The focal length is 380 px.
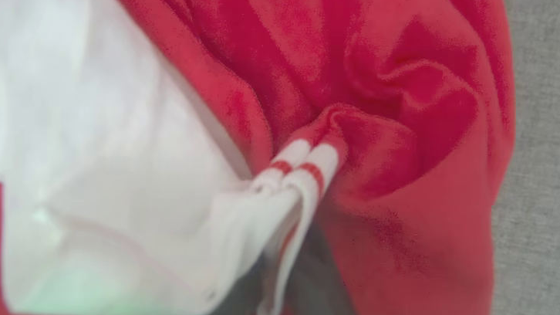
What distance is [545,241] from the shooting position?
4.96 inches

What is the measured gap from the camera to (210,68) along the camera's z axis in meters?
0.107

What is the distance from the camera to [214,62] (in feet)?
0.360

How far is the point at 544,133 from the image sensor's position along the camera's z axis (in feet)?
0.398

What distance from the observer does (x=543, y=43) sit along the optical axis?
0.386ft

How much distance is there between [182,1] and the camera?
115 millimetres

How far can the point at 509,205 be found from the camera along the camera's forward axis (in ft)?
0.414

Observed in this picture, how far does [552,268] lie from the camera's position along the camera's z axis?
0.417ft

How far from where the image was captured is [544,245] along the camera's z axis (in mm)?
126
